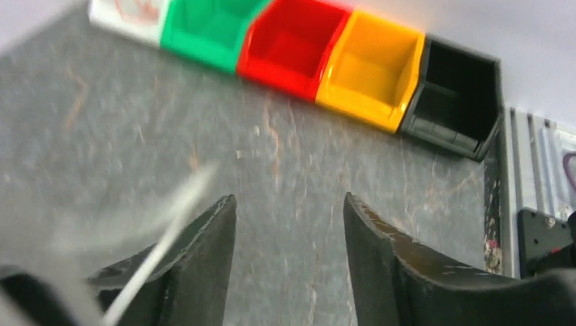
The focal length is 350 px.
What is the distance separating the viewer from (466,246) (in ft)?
1.37

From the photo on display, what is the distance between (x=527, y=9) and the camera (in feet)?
1.55

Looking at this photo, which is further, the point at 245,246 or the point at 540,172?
the point at 540,172

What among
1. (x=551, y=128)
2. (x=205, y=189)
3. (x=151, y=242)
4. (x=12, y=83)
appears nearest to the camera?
(x=151, y=242)

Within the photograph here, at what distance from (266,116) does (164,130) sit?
0.450ft

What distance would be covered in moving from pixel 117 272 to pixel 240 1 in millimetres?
609

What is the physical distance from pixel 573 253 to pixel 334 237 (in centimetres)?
24.3

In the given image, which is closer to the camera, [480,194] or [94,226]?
[94,226]

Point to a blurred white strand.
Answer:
[164, 237]

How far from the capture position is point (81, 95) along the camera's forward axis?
1.542 ft

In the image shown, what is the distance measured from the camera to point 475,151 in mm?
460

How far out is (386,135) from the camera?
507 millimetres

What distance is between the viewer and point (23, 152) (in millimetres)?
407

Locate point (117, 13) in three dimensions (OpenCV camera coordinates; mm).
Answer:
(-253, -223, 518)

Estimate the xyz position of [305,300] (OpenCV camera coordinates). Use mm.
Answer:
(18, 139, 353)

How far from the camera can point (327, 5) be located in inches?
21.92

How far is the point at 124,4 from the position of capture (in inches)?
21.27

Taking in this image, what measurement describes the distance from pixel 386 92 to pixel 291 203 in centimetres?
26.5
